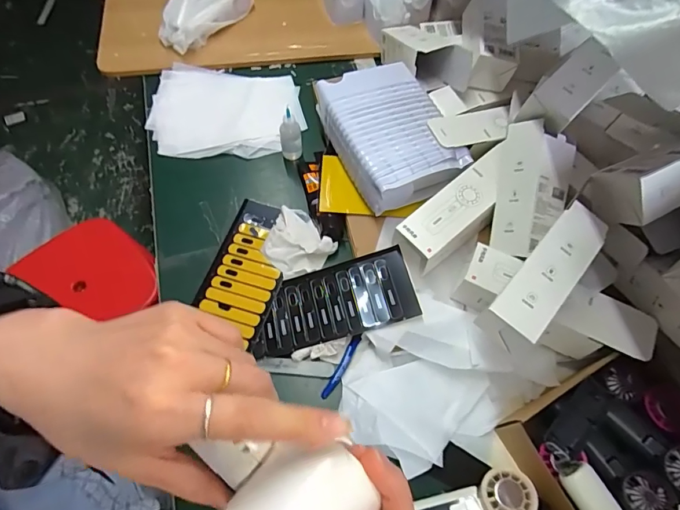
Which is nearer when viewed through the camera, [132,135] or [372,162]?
[372,162]

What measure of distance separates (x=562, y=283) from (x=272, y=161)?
49.3cm

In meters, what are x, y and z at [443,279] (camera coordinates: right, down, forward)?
(0.150, 0.035, 0.627)

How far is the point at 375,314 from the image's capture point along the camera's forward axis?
1.936 ft

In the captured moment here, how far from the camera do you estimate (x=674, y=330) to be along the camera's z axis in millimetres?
526

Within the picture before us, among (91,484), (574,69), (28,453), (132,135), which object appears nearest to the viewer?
(28,453)

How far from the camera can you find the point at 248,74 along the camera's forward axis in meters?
0.831

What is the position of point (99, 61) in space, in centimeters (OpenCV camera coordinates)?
(-44.7, -36.1, 80.5)

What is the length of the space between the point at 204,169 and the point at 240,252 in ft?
0.589

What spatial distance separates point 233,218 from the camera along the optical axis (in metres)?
0.688

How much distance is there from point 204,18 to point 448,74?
0.460 meters

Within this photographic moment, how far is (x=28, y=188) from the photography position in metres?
1.311

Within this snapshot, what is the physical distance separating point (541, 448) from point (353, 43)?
77.2 cm

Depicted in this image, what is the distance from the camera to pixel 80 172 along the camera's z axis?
151.6 centimetres

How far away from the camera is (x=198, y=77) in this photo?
809 millimetres

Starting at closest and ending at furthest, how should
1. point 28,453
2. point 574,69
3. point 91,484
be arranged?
point 28,453
point 91,484
point 574,69

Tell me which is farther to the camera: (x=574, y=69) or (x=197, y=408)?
(x=574, y=69)

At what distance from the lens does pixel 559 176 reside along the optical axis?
59.1cm

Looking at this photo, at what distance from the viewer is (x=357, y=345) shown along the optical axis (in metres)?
0.596

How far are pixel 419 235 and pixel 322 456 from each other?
42.8cm

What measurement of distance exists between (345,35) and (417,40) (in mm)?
200

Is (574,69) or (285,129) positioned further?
(285,129)

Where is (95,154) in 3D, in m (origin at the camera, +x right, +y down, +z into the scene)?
(-0.871, -0.359, 1.543)
